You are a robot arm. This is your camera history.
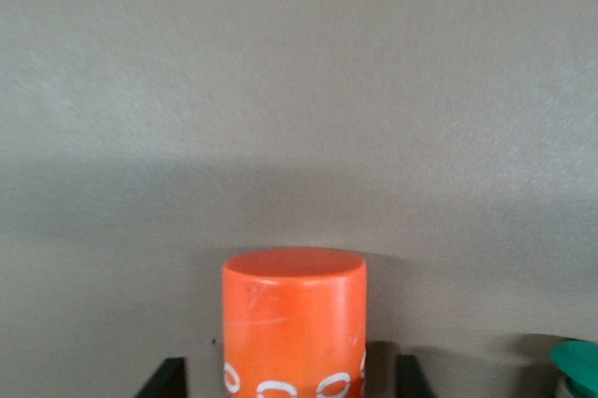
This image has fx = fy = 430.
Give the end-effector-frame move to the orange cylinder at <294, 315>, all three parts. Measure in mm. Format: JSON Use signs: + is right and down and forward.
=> {"right_mm": 4, "down_mm": -37, "forward_mm": -43}
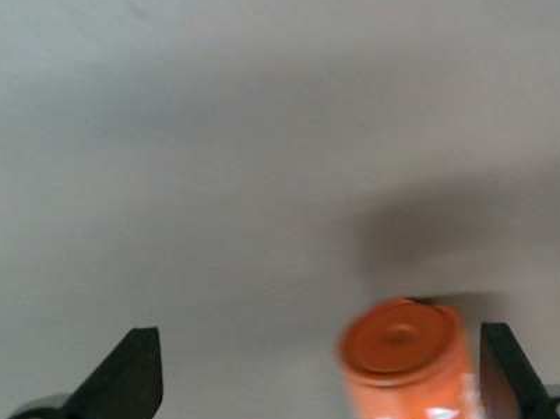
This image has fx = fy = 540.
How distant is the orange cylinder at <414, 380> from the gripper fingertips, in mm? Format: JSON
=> {"result_mm": 38}
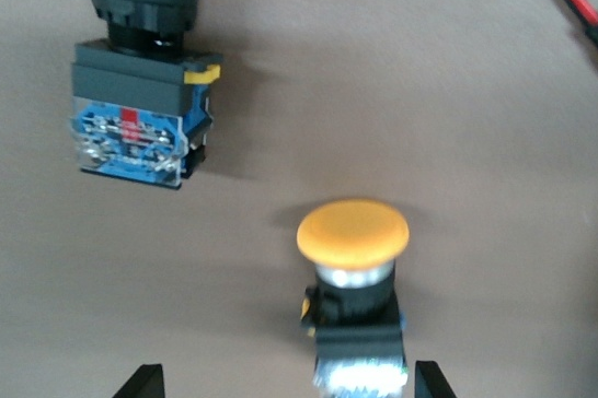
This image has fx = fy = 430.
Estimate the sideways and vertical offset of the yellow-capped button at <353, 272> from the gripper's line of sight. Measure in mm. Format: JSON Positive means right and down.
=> {"right_mm": 22, "down_mm": -43}
